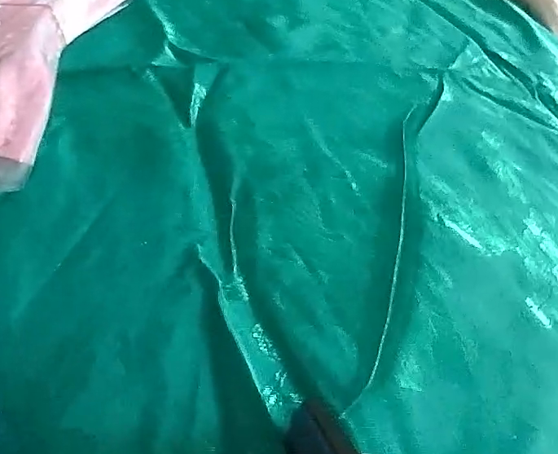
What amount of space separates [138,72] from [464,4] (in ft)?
1.19

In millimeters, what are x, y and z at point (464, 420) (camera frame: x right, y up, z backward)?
(58, -53, -134)

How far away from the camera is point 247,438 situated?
117 mm

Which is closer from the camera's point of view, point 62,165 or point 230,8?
point 62,165

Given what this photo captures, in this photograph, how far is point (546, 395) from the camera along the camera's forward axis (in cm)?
14.7

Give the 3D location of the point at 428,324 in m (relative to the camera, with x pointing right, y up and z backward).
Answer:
(0.049, -0.030, -0.156)

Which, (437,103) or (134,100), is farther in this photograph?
(437,103)

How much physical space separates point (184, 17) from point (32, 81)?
13.1cm

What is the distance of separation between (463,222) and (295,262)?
80 millimetres

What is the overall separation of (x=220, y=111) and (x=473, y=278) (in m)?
0.12

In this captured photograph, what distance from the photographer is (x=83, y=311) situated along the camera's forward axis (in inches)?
5.22

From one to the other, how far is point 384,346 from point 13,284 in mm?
113

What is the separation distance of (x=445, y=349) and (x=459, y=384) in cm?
1.2

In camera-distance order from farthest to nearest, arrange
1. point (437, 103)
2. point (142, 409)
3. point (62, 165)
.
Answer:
point (437, 103) → point (62, 165) → point (142, 409)

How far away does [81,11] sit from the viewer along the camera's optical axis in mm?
248

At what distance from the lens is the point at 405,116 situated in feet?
0.81

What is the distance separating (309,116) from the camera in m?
0.23

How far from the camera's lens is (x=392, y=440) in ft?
0.41

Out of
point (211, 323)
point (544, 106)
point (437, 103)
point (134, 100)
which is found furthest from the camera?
point (544, 106)

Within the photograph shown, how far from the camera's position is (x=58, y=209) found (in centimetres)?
15.8

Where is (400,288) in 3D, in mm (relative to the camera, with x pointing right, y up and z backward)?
(41, -19, -164)

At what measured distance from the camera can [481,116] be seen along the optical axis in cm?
27.1

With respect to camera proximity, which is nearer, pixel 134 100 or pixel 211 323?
pixel 211 323
